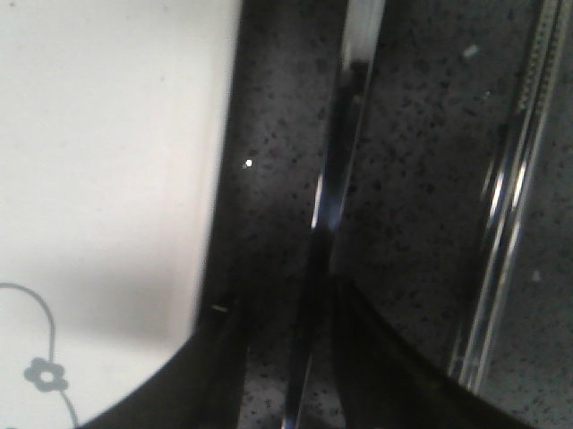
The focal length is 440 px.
As seen in the photo, which lies farther from the camera: the spot at x=533, y=335 or the spot at x=424, y=377?
Answer: The spot at x=533, y=335
How far away does the spot at x=114, y=299 sit from the point where this was shot?
Answer: 12.1 centimetres
From this vantage point, how far off is the spot at x=473, y=57?
Answer: 11.1 centimetres
